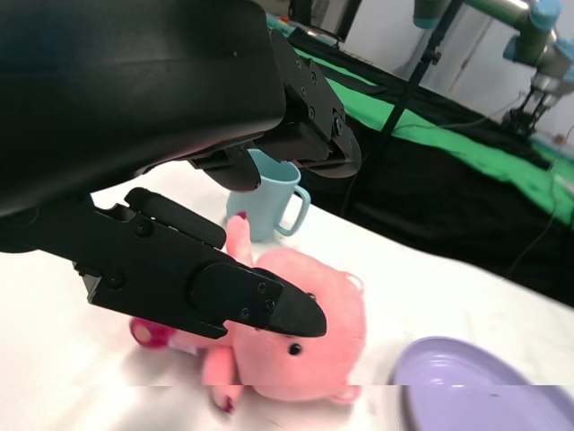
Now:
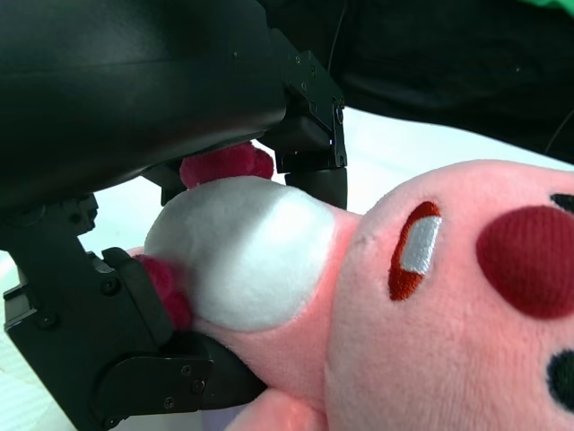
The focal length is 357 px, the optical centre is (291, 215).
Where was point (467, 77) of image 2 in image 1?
[452, 219]
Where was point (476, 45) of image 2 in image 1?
[459, 198]
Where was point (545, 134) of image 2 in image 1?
[507, 265]
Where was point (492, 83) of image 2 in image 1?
[470, 226]
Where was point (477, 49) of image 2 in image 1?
[459, 201]
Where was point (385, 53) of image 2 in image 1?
[395, 195]
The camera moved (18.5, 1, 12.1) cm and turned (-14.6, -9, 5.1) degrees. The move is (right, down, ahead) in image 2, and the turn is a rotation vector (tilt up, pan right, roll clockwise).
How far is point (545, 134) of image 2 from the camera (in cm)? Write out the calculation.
Match in image 1: (507, 265)
Lens distortion: small
Without the rotation = (507, 265) rotated by (14.6, 9, -5.1) degrees = (593, 149)
Shift in x = 593 - 545 = 48 px
Pixels from centre = 593 - 291 = 302 px
Depth = (focal length * move right - pixels from centre * move ahead) / shift = (357 * 18.5 - 302 * 12.1) / 48 = (6604.5 - 3654.2) / 48 = 2950.3 / 48 = 61.5 cm
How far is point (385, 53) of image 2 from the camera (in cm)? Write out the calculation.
Match in image 1: (395, 195)
Lens distortion: small
Without the rotation = (395, 195) rotated by (14.6, 9, -5.1) degrees = (460, 83)
Shift in x = 460 - 385 = 75 px
Pixels from centre = 460 - 291 = 169 px
Depth = (focal length * move right - pixels from centre * move ahead) / shift = (357 * 18.5 - 169 * 12.1) / 75 = (6604.5 - 2044.9) / 75 = 4559.6 / 75 = 60.8 cm
